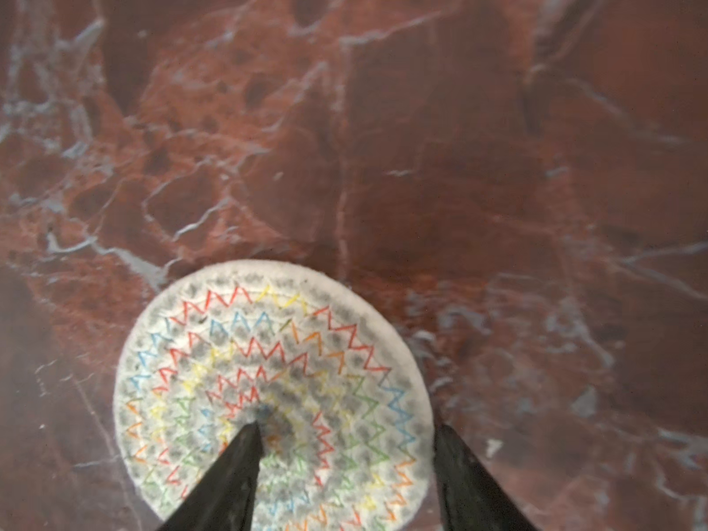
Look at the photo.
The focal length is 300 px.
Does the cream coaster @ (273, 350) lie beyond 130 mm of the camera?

No

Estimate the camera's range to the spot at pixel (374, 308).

92 mm or so.

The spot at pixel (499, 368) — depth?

It's roughly 92 mm from the lens.

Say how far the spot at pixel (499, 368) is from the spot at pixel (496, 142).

Roughly 61 mm in a straight line.

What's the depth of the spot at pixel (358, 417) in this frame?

Maybe 90 mm.

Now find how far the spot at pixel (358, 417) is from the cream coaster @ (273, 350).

Looks like 32 mm.

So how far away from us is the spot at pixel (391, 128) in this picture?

Depth: 84 mm.

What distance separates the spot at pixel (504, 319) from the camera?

89 mm or so.

